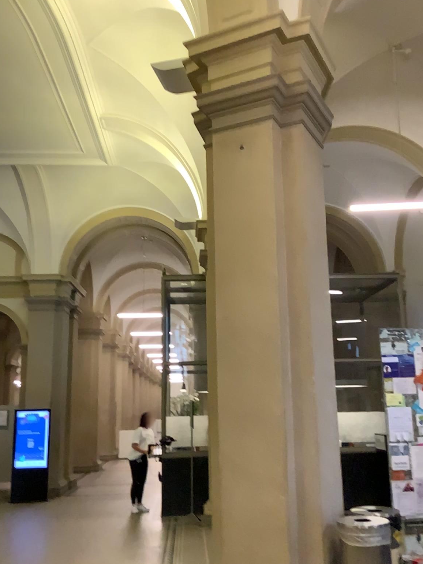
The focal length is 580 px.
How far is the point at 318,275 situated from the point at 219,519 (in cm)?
205

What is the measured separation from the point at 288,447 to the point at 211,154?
243cm

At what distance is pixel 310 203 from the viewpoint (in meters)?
4.95

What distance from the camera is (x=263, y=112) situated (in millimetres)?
4767

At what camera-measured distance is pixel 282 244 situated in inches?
179

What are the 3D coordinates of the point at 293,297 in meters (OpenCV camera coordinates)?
(0.65, 0.12, 4.57)

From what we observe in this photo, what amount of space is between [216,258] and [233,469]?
1.64m

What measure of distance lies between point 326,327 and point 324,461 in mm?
1051

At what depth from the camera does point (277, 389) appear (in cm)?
423

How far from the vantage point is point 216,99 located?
191 inches

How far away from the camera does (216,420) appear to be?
4.51m

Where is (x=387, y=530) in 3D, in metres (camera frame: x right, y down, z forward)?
(1.21, 1.72, 3.98)

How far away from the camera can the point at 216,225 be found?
15.6ft

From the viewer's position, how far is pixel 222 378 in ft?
14.8

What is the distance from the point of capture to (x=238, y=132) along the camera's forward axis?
4.76 meters

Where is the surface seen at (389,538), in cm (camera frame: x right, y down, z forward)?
(123, 177, 396)
